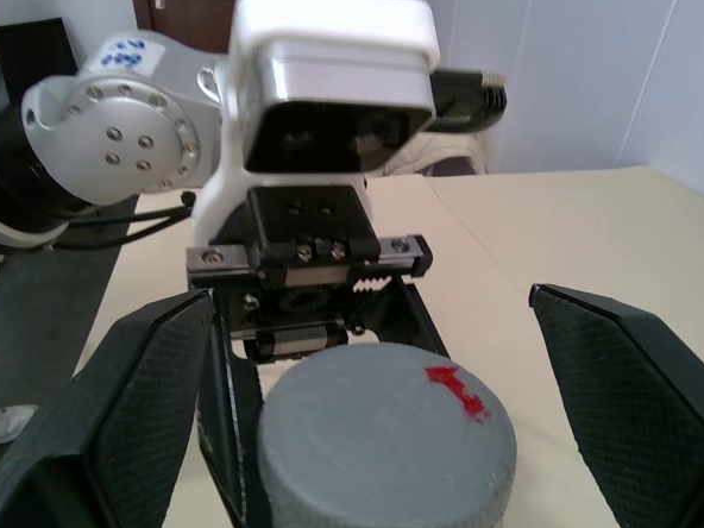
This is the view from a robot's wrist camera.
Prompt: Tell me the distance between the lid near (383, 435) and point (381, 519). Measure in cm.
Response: approximately 1.4 centimeters

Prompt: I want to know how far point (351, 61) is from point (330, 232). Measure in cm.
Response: approximately 5.0 centimeters

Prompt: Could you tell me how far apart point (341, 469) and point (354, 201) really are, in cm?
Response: approximately 9.1 centimeters

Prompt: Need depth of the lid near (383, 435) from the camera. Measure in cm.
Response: approximately 7.5 centimeters

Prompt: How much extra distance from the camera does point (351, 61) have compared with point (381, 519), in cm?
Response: approximately 3.5 centimeters

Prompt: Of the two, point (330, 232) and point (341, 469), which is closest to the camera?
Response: point (341, 469)

